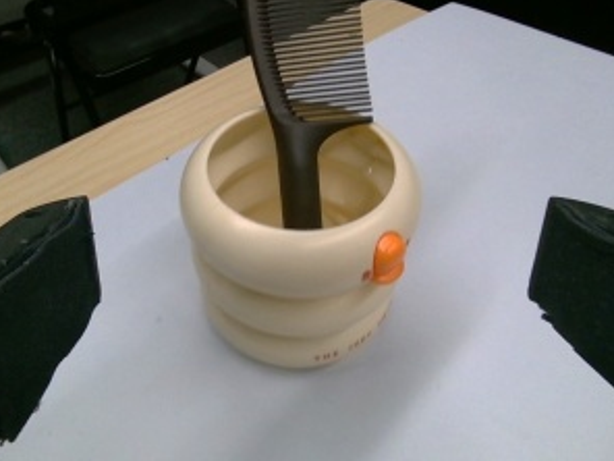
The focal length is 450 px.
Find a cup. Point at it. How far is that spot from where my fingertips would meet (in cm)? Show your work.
Where the fingertips would meet: pixel (322, 219), depth ≈ 11.2 cm
Cup: pixel (299, 264), depth ≈ 16.1 cm
Forward = object depth − fingertip depth = 16.1 − 11.2 = 4.9 cm
Right of the fingertips ≈ -0.4 cm
Down from the fingertips ≈ 1.7 cm
Distance = √(forward² + right² + down²) = √(4.9² + (-0.4)² + 1.7²) = 5.2 cm
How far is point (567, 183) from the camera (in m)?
0.316
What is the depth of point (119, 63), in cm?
88.0
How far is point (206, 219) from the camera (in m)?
0.172
